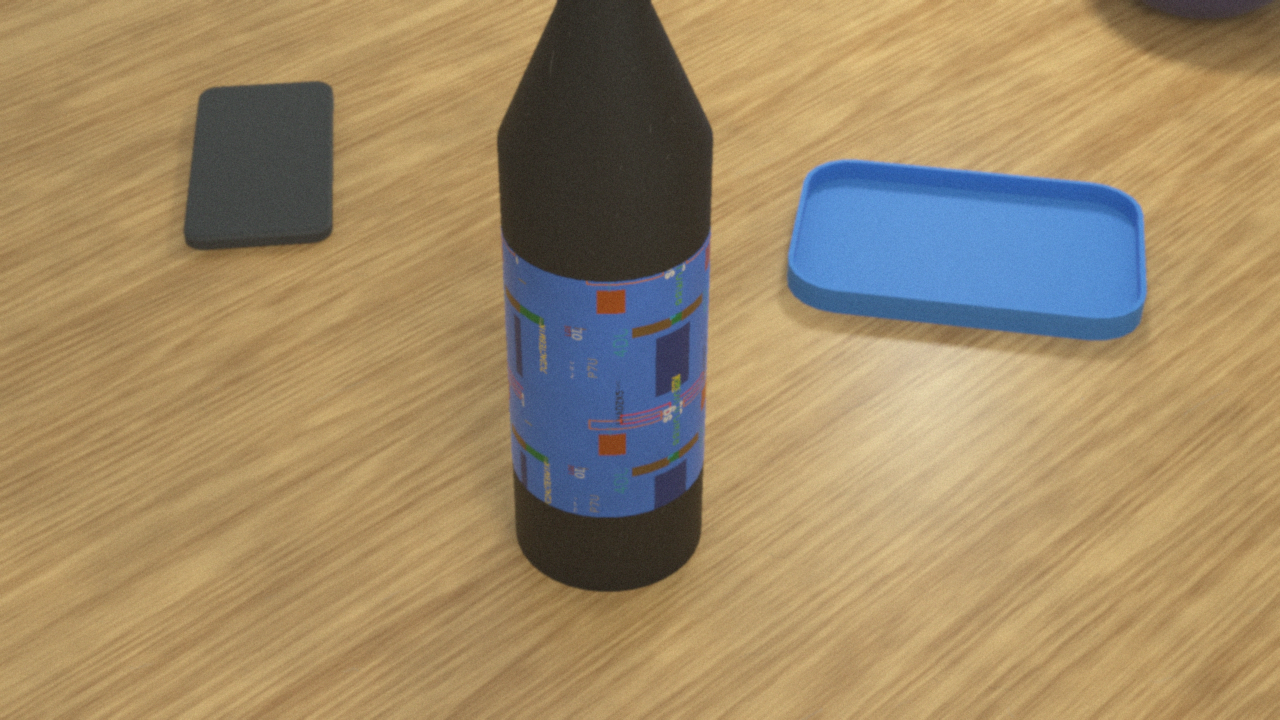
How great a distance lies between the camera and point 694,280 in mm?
696

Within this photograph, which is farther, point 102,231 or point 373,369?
point 102,231

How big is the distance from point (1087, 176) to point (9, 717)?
59.3 cm

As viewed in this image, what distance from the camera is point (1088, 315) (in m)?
0.892

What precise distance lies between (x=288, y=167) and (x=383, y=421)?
0.674ft

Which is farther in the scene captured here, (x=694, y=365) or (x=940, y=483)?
(x=940, y=483)

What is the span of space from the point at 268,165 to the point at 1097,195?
1.383 feet

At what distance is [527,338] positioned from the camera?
70.7 cm

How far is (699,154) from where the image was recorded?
0.669m

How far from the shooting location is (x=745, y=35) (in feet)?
3.699

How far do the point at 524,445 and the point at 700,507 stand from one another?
0.082 m

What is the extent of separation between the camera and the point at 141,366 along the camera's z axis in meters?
0.881

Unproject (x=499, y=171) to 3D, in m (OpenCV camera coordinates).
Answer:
(-0.049, -0.066, 0.683)

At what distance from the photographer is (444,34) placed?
112.7 centimetres

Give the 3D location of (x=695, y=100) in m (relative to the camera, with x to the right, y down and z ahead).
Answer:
(0.019, -0.090, 0.673)

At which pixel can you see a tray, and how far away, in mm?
[969, 249], 951 mm

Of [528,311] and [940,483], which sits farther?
[940,483]

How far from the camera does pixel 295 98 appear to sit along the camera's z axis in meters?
1.053
